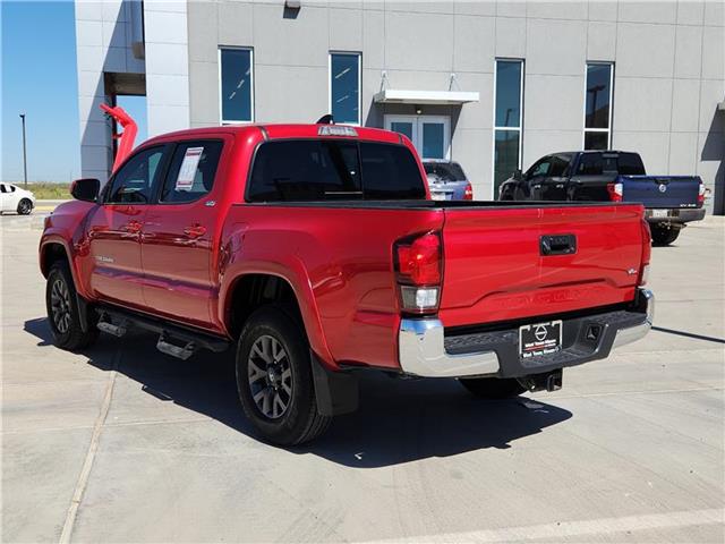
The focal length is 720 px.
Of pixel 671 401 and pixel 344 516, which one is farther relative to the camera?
pixel 671 401

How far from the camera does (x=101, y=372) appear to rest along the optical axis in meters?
6.25

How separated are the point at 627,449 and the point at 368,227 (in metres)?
2.25

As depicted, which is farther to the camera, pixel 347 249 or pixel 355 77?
pixel 355 77

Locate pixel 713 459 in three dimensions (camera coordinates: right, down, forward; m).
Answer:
(2.10, 1.12, 4.34)

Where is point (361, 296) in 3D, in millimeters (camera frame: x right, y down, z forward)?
(-3, 125, 3705)

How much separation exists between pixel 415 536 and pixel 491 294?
125cm

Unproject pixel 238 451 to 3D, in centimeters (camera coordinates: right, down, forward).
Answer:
(-75, 109, 440)

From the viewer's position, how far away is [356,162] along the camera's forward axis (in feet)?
17.7

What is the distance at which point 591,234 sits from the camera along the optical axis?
4148mm

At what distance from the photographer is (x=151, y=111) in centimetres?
1905

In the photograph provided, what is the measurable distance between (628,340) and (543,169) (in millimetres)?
13170

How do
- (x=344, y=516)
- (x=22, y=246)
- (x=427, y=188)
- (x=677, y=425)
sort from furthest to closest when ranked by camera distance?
(x=22, y=246)
(x=427, y=188)
(x=677, y=425)
(x=344, y=516)

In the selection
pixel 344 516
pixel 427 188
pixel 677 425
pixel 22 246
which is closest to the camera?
pixel 344 516

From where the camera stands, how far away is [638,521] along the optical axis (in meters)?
3.54

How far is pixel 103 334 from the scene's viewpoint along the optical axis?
25.4 feet

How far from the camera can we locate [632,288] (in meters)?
4.56

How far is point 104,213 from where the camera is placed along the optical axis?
6.18 metres

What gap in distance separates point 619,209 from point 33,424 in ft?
13.3

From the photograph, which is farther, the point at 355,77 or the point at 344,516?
the point at 355,77

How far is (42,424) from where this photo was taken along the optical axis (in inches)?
192

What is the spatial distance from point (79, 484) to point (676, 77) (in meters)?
22.7

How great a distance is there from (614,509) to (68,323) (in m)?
5.25
